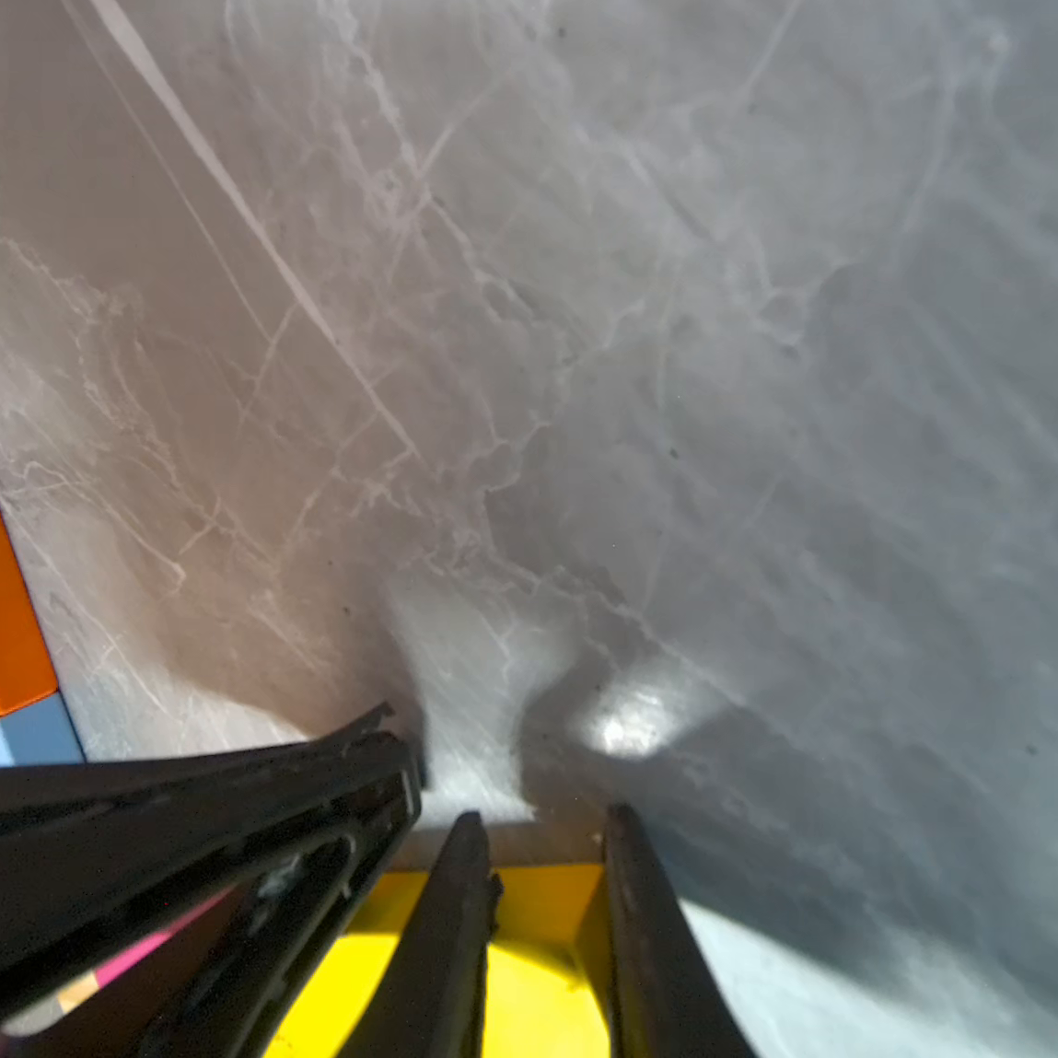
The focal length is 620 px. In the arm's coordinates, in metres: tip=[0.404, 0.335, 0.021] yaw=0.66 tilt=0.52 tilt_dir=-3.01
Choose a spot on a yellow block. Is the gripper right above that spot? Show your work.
Yellow block: pixel (546, 969)
Where the gripper would land: (570, 819)
Offset right in the picture ≈ 0.003 m
Offset up in the picture ≈ -0.012 m
Picture right, in the arm's axes = (cos(yaw), sin(yaw)) = (cos(0.66), sin(0.66)) = (0.790, 0.613)
Picture up, in the arm's axes = (-sin(yaw), cos(yaw)) = (-0.613, 0.790)
Move = offset right × picture right + offset up × picture up = 0.003 × (0.790, 0.613) + (-0.012) × (-0.613, 0.790) = (0.010, -0.008) m
Target = tip + move = (0.404, 0.335) + (0.010, -0.008) = (0.414, 0.327) m
Distance to move = √(0.010² + (-0.008)²) = 0.013 m
Lined up (within 0.02 m)? 0.013 < 0.02, so yes
